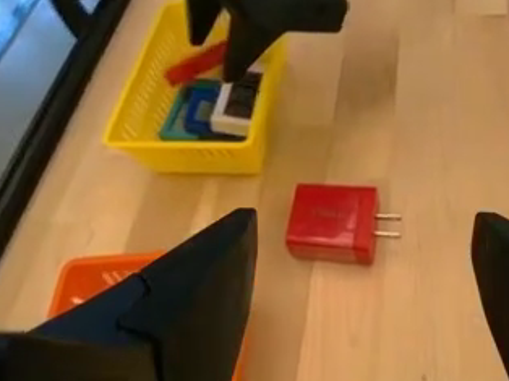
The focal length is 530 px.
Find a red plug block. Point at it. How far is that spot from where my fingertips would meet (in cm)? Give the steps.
Where the fingertips would meet: at (363, 233), depth ≈ 11.0 cm
Red plug block: at (333, 218), depth ≈ 33.9 cm
Ahead = object depth - fingertip depth = 33.9 - 11.0 = 22.9 cm
Right of the fingertips ≈ 0.2 cm
Down from the fingertips ≈ 3.0 cm
Distance = √(ahead² + right² + down²) = √(22.9² + 0.2² + 3.0²) = 23.1 cm
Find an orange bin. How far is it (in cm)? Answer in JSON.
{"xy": [91, 274], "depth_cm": 31.7}
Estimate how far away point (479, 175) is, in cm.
36.8
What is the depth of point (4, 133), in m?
1.70
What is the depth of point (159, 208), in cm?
39.8
